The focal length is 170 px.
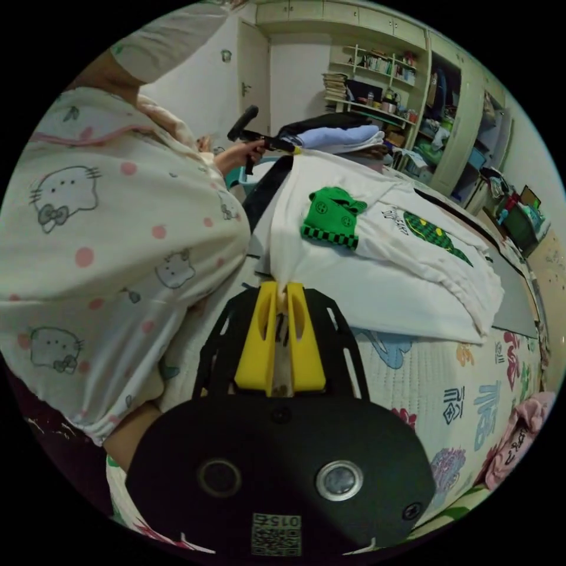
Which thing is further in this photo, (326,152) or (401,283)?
(326,152)

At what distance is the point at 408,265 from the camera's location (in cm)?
39.7

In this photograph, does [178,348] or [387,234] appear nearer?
[178,348]

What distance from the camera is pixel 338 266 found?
40.3cm

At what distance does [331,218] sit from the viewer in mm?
415

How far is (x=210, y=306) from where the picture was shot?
35.6cm

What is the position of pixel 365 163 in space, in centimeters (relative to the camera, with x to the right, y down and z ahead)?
(58.4, -86.2, 87.5)

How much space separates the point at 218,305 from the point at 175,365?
6.35 inches

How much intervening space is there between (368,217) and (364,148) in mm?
773

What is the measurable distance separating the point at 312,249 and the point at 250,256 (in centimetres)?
16.4

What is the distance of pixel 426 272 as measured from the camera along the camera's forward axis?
0.384m

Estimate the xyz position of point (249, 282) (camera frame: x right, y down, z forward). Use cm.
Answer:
(-7.4, -1.4, 38.8)

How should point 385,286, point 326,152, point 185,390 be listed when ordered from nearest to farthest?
point 185,390 → point 385,286 → point 326,152

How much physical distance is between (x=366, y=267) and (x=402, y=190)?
78.2 cm

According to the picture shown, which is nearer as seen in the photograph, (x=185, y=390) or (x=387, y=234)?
(x=185, y=390)

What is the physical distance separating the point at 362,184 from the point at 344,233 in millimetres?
496

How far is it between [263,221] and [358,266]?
0.325 metres

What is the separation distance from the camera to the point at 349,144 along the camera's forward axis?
0.772 metres

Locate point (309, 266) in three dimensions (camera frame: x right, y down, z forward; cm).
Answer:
(7.1, -5.3, 39.9)

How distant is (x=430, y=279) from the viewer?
0.381m

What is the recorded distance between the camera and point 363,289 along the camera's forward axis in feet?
1.210

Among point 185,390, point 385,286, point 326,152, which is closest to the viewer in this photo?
point 185,390

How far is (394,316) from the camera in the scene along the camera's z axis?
33.3 cm
